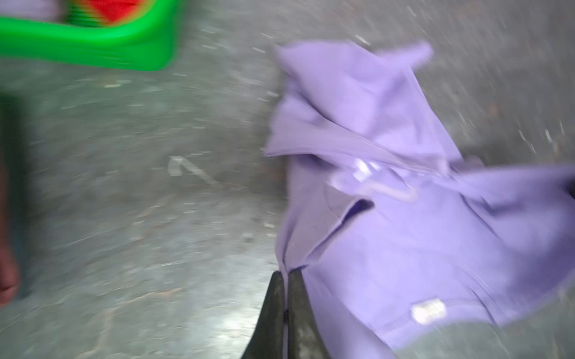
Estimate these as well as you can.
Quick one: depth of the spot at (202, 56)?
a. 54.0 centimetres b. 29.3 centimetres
b.
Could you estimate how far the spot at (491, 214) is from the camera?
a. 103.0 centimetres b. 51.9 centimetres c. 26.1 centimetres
c.
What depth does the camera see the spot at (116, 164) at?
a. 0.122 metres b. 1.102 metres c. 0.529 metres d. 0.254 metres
d.
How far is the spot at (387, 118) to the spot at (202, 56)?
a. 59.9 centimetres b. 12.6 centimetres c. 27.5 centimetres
c.
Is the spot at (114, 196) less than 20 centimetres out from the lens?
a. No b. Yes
a.
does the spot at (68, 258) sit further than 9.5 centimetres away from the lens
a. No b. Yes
b.
